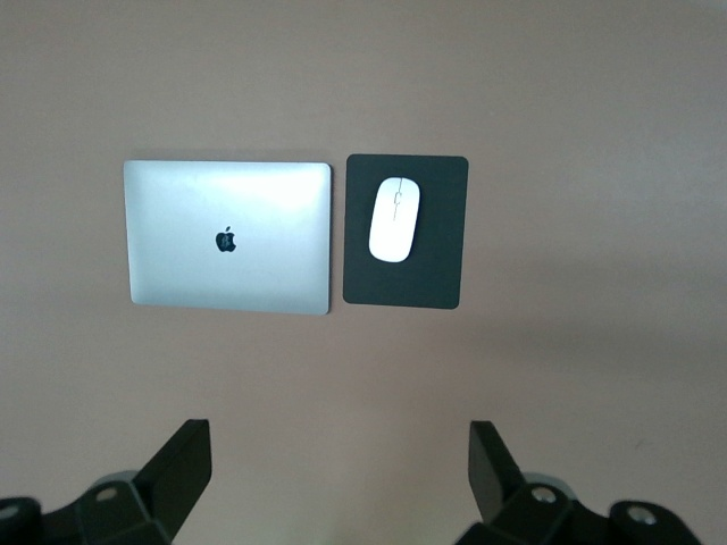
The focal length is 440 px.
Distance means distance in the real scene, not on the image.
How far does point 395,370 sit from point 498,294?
18.2 centimetres

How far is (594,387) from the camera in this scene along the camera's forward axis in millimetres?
616

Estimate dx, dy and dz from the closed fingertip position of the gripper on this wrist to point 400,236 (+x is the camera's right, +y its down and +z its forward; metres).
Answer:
(0.055, -0.117, 0.432)

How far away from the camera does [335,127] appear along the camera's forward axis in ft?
1.956

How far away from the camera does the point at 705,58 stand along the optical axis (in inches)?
21.24

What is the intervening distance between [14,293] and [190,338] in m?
0.294

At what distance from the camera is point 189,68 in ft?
1.981

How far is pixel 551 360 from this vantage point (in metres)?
0.616

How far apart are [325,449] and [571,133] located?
0.567 metres

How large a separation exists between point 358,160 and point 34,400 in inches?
25.59

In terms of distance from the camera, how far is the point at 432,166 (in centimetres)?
59.0

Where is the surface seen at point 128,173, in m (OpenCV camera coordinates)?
(-0.345, -0.151, 0.633)

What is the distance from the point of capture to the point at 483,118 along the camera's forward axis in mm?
576

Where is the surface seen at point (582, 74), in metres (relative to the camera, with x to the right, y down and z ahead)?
(0.274, -0.258, 0.555)

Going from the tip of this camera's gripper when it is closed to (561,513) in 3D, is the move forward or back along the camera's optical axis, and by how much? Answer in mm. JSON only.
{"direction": "back", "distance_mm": 66}

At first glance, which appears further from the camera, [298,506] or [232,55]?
[298,506]

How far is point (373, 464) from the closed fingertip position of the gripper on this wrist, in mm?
552

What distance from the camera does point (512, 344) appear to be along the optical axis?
0.618 metres

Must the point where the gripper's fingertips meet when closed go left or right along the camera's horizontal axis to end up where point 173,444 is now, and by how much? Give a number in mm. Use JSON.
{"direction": "left", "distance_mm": 47}

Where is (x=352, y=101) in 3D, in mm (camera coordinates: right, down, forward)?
(-19, -236, 589)

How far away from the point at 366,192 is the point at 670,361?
1.571 feet

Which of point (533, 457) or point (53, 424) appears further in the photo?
point (53, 424)

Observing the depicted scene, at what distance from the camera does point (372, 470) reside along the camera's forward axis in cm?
67.0

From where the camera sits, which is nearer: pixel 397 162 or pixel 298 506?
pixel 397 162

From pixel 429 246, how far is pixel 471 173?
0.113 m

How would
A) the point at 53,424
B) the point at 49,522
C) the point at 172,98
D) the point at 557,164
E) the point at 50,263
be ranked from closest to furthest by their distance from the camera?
1. the point at 49,522
2. the point at 557,164
3. the point at 172,98
4. the point at 50,263
5. the point at 53,424

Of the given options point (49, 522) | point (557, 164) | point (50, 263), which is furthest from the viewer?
point (50, 263)
